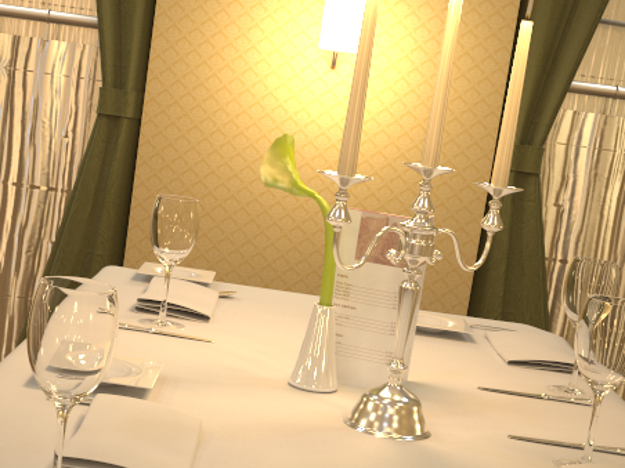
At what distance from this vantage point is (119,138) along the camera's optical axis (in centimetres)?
379

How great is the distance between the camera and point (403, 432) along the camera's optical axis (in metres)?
1.65

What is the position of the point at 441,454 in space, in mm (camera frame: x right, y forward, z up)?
(167, 1606, -288)

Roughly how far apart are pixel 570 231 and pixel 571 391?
1.97m

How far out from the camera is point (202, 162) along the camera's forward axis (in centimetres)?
379

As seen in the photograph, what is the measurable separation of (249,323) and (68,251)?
66.0 inches

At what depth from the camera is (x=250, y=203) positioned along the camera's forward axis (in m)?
3.80

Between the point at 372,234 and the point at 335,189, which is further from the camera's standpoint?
the point at 335,189

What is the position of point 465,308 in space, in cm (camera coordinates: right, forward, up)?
(47, 385, -23)

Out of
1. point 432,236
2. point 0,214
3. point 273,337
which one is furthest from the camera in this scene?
point 0,214

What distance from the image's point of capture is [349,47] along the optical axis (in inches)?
136

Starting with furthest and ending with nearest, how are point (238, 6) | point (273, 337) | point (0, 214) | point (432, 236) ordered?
point (0, 214) → point (238, 6) → point (273, 337) → point (432, 236)

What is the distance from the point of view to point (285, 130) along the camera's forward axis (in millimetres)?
3781

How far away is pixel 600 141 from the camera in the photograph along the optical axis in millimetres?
3982

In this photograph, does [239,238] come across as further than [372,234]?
Yes

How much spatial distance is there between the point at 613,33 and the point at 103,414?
9.62 feet

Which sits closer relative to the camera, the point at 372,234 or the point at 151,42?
the point at 372,234

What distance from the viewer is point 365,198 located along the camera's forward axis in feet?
12.5

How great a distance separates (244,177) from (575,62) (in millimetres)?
1058

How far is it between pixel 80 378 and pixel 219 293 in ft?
4.60

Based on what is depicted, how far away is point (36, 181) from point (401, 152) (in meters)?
1.19

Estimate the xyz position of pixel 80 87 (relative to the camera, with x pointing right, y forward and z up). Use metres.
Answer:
(-0.75, 3.94, 0.47)

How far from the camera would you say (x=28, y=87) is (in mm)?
3932
